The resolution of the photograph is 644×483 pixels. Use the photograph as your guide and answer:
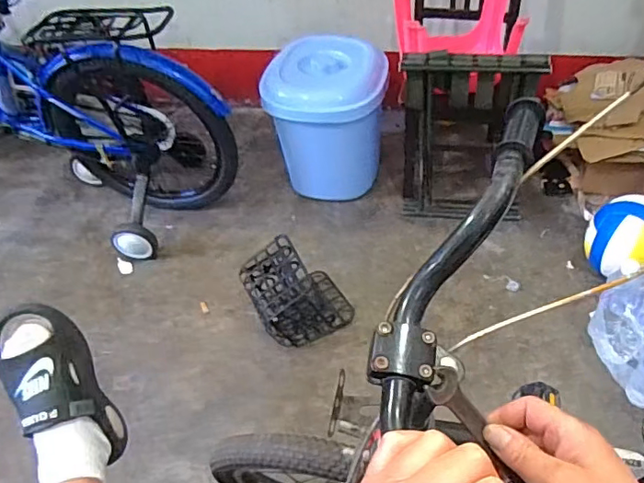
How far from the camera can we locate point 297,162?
4.975 feet

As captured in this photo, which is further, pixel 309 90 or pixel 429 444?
pixel 309 90

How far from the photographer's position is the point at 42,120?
1.515 meters

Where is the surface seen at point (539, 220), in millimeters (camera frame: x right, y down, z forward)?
(603, -56, 1425)

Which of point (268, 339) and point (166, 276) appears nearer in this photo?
point (268, 339)

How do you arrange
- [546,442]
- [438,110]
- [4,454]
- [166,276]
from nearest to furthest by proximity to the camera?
[546,442] < [4,454] < [438,110] < [166,276]

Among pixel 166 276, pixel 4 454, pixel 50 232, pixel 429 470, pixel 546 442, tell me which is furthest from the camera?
pixel 50 232

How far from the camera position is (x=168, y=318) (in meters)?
1.323

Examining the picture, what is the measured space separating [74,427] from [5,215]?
111.8cm

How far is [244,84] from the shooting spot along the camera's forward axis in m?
2.007

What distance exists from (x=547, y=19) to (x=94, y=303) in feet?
4.772

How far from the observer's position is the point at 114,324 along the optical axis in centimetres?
132.2

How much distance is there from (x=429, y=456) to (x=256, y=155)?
61.77 inches

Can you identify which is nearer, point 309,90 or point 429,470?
point 429,470

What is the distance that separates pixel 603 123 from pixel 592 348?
0.642 meters

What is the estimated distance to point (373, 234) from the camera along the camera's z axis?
1493 mm

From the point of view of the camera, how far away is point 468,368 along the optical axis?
3.547ft

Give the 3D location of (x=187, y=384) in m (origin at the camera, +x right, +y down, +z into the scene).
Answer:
(-0.286, 0.318, 1.193)

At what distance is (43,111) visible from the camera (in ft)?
4.926

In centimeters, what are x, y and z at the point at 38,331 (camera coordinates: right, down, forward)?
(-37.9, 13.0, 78.7)

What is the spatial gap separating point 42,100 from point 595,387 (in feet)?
4.772

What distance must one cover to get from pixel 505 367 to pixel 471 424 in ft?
2.607

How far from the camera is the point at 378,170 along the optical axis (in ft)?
5.408
